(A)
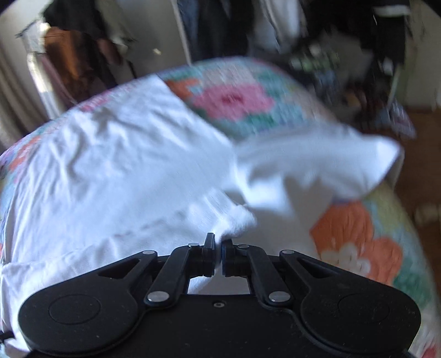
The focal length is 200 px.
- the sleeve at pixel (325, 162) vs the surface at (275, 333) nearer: surface at (275, 333)
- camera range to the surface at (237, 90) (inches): 15.7
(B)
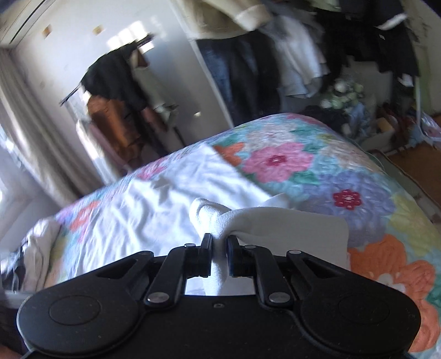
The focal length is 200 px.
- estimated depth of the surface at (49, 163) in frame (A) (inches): 14.1
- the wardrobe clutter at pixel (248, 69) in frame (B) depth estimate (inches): 30.6
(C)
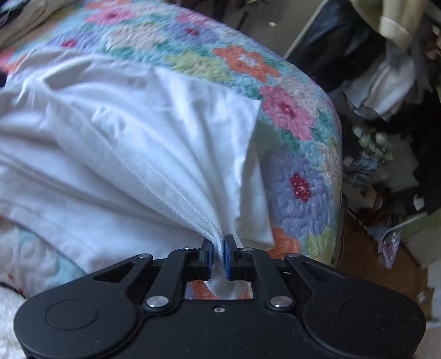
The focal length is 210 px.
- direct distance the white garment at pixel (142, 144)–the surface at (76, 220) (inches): 4.5
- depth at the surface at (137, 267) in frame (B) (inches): 3.0
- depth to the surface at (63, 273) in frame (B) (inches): 17.4
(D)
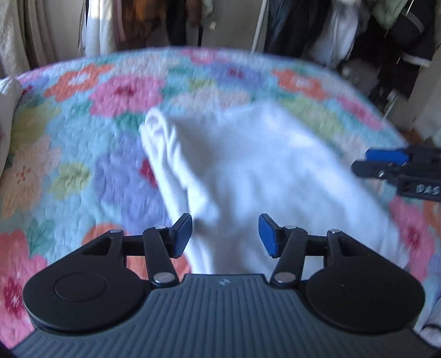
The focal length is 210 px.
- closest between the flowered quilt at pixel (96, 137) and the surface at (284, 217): surface at (284, 217)
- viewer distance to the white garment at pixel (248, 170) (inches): 8.9
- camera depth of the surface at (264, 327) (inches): 1.6
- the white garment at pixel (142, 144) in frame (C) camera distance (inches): 7.7
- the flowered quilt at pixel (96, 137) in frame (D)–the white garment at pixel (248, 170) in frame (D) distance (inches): 8.5
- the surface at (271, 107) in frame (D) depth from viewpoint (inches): 12.5
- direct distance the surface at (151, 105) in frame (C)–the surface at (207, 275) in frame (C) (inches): 10.0
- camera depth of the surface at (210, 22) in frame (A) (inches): 24.3
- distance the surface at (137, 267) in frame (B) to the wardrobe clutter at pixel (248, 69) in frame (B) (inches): 36.0
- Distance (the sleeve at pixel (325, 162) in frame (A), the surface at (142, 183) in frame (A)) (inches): 9.2
